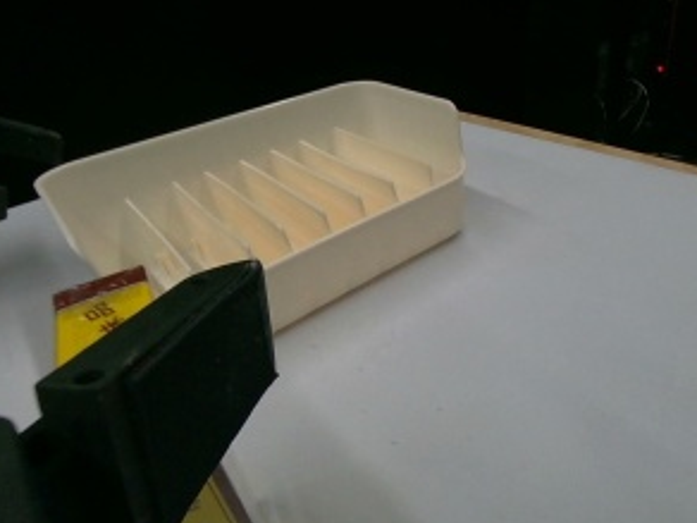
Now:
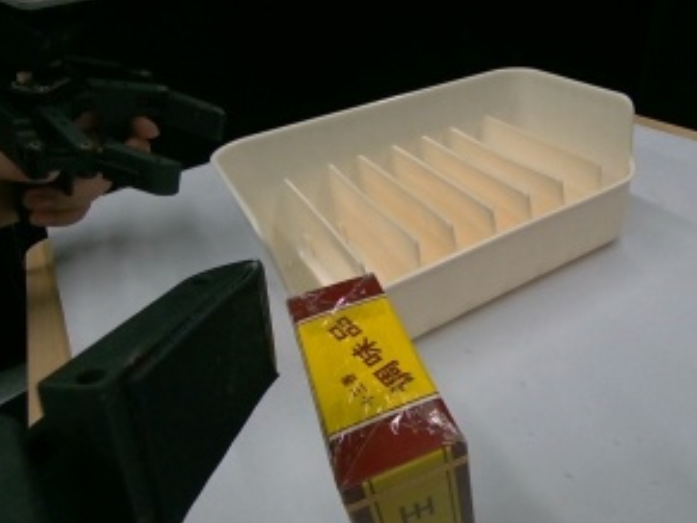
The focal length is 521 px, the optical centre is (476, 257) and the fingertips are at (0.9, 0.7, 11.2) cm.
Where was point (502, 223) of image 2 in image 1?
[335, 225]
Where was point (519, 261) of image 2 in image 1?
[357, 259]
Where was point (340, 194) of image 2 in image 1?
[187, 211]
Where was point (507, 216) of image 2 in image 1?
[340, 219]
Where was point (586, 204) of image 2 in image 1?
[416, 202]
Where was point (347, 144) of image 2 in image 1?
[190, 162]
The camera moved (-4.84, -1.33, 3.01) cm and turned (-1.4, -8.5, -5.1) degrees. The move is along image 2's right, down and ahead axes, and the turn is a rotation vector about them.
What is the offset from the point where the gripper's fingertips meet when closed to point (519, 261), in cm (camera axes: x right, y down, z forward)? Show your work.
In image 1: (357, 259)
Lens distortion: small
Corrected for the turn = (357, 259) rotated by (1.4, 8.5, 5.1) degrees = (437, 239)
Shift in x = 437 - 519 = -82 px
Pixels from centre = 437 - 476 = -39 px
Depth = (focal length * move right - pixels from centre * move ahead) / shift = (521 * (-4.84) - (-39) * 3.01) / (-82) = (-2521.64 - (-117.39)) / (-82) = -2404.25 / (-82) = 29.3 cm
Right of the camera = (x - centre x) * depth / focal length = (519 - 476) * 29.3 / 521 = 2.4 cm
Down from the camera = (y - centre y) * depth / focal length = (261 - 257) * 29.3 / 521 = 0.2 cm
From the fingertips = (right, down, depth) - fingertips = (2.4, 0.2, 29.3) - (0.9, 0.7, 11.2) = (1.5, -0.5, 18.1) cm
Between the fingers? no
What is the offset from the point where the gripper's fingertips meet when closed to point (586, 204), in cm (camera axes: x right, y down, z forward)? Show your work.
In image 1: (416, 202)
Lens distortion: small
Corrected for the turn = (416, 202) rotated by (1.4, 8.5, 5.1) degrees = (499, 188)
Shift in x = 499 - 586 = -87 px
Pixels from centre = 499 - 476 = 23 px
Depth = (focal length * move right - pixels from centre * move ahead) / shift = (521 * (-4.84) - 23 * 3.01) / (-87) = (-2521.64 - 69.23) / (-87) = -2590.87 / (-87) = 29.8 cm
Right of the camera = (x - centre x) * depth / focal length = (586 - 476) * 29.8 / 521 = 6.3 cm
Down from the camera = (y - centre y) * depth / focal length = (204 - 257) * 29.8 / 521 = -3.0 cm
From the fingertips = (right, down, depth) - fingertips = (6.3, -3.0, 29.8) - (0.9, 0.7, 11.2) = (5.4, -3.7, 18.6) cm
Between the fingers? no
